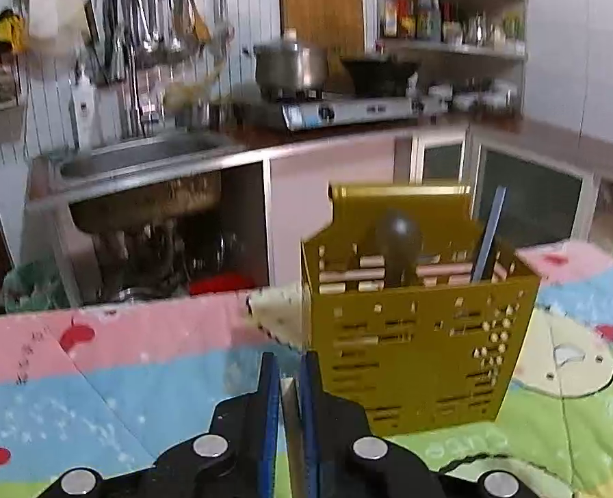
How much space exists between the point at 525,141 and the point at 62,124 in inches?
65.02

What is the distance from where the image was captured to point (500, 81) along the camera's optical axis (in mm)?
1905

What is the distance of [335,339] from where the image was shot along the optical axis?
24.7 centimetres

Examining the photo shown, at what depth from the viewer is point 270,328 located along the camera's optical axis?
1.295 ft

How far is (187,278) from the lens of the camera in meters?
1.440

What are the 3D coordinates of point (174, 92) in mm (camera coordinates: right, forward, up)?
(-473, 1405, 571)

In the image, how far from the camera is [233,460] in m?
0.072

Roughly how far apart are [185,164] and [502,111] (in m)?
1.494

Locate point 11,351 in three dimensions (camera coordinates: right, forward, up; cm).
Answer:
(-30.3, 34.9, -10.4)

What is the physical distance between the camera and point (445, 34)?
5.843 feet

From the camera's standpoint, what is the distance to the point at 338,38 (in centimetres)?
173.4

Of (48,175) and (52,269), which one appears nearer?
(48,175)

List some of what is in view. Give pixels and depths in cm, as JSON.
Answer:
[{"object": "dark rounded spoon", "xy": [399, 237], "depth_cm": 29.0}, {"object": "cartoon-printed quilt", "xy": [16, 374], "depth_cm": 32.4}, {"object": "yellow perforated utensil holder", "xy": [414, 333], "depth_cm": 25.1}, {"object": "blue straight-handled utensil", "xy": [490, 237], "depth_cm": 30.5}]

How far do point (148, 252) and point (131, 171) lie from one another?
1.727 ft

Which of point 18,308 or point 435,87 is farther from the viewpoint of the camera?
point 435,87

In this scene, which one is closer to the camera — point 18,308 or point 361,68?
point 18,308

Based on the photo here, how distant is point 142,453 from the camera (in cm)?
26.5

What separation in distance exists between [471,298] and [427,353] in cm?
4.6
